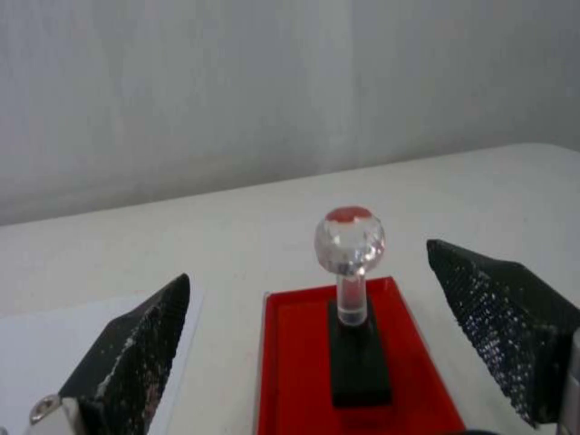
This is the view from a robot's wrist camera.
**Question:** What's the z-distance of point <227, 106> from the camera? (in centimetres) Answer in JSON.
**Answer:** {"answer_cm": 40.2}

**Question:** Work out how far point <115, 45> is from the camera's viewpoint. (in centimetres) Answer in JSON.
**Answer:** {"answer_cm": 37.4}

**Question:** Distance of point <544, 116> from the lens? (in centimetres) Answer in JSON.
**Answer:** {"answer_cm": 42.2}

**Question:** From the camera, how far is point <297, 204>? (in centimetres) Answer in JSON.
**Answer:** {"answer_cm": 34.2}

